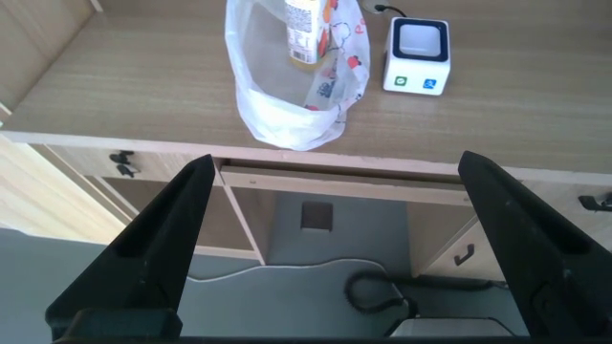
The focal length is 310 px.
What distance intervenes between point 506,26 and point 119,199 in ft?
3.120

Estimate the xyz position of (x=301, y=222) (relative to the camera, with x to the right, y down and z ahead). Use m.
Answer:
(-0.025, 0.160, 1.167)

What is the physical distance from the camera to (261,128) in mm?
412

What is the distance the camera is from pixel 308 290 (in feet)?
3.427

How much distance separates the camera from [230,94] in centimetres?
52.1

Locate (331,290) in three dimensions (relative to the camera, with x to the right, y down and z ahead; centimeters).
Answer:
(7.5, 36.7, 104.4)

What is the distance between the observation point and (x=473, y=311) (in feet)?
3.298

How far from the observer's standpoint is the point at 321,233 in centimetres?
114.4

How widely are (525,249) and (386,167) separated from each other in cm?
38.2

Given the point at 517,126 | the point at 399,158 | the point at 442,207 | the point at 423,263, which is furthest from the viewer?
the point at 423,263

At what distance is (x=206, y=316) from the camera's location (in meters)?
1.001

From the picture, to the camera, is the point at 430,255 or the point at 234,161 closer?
the point at 234,161

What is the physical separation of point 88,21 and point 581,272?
835 mm

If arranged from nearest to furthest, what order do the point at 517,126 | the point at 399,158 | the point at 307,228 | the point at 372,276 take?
1. the point at 399,158
2. the point at 517,126
3. the point at 372,276
4. the point at 307,228

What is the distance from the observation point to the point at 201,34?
61.2cm

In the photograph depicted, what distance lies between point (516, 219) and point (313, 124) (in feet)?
1.052

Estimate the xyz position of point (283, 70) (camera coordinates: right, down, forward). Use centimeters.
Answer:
(-4.4, -18.9, 54.7)

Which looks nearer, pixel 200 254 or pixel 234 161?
pixel 234 161

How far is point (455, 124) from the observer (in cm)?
48.7

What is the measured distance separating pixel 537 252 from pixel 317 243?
1064mm

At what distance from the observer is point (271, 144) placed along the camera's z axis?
0.460 m

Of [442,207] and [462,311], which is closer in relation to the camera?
[442,207]

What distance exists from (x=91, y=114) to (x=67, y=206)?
18.34 inches
